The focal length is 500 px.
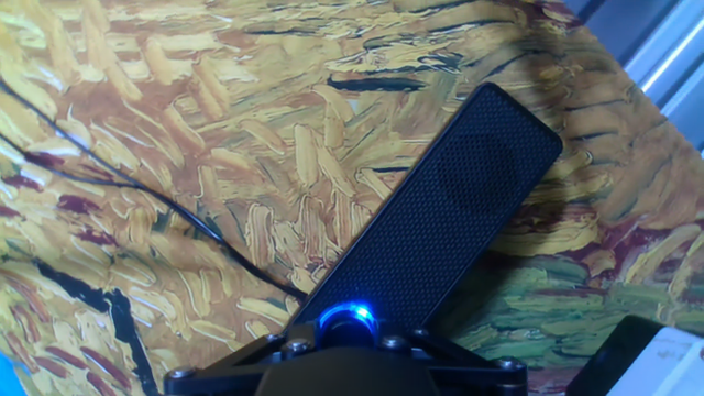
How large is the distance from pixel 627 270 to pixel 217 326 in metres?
0.264

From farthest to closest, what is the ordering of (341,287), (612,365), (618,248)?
(618,248) > (612,365) > (341,287)

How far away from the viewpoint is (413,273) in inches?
10.40

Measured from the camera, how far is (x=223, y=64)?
1.042ft

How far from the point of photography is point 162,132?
0.315 metres

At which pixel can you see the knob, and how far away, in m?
[347,322], 0.254 m

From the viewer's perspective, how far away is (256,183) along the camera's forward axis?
317 millimetres

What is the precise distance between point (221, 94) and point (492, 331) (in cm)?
22.9

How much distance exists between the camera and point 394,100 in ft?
1.047

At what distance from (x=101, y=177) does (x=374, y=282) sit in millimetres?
185

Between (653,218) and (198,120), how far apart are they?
0.300 meters

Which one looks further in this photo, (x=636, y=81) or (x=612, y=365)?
(x=636, y=81)

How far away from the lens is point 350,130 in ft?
1.047

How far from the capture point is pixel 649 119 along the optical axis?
1.071 feet

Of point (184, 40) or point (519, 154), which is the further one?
point (184, 40)

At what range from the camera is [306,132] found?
0.317 m

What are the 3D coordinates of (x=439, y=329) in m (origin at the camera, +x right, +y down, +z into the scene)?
(0.053, 0.086, 0.314)

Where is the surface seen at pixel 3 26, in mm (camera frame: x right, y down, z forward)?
(-223, -105, 314)
